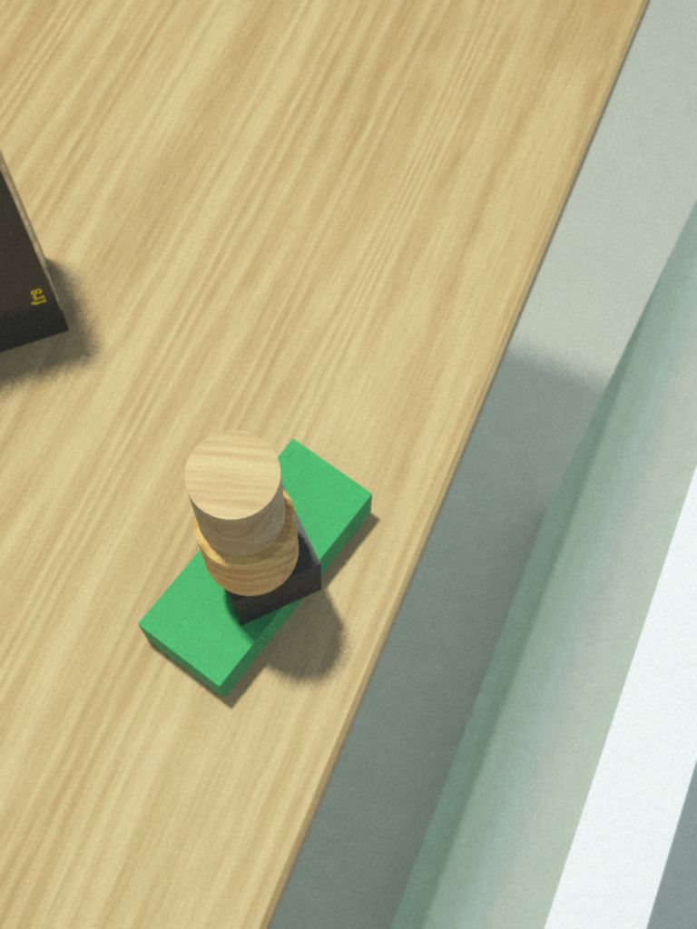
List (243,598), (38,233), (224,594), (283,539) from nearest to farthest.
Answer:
(283,539)
(243,598)
(224,594)
(38,233)

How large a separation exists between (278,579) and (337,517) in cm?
5.6

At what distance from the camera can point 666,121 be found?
143.4cm

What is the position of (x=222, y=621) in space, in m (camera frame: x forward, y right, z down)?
(0.409, -0.043, 0.054)

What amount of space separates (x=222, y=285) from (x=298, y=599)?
142 mm

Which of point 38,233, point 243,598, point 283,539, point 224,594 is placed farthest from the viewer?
point 38,233

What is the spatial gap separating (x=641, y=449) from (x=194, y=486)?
203 mm

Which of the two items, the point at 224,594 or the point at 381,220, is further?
the point at 381,220

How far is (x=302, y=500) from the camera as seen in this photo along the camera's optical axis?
42.6 centimetres

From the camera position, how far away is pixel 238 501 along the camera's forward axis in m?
0.33

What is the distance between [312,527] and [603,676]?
0.14m

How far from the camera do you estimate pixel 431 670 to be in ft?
3.88

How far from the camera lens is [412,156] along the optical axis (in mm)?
507

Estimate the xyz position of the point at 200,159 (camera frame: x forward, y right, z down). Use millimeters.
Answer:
(505, -63, -129)

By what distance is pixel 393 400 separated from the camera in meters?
0.46

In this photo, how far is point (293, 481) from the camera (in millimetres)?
429

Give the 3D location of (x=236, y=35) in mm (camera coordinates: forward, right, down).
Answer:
(530, -50, -190)

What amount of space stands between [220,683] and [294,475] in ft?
0.26

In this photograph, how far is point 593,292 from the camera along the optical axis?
4.410ft

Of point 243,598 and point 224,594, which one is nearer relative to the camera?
point 243,598

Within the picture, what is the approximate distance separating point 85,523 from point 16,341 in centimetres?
8.0

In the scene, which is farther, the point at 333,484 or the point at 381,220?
the point at 381,220

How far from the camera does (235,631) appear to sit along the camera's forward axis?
1.339 ft
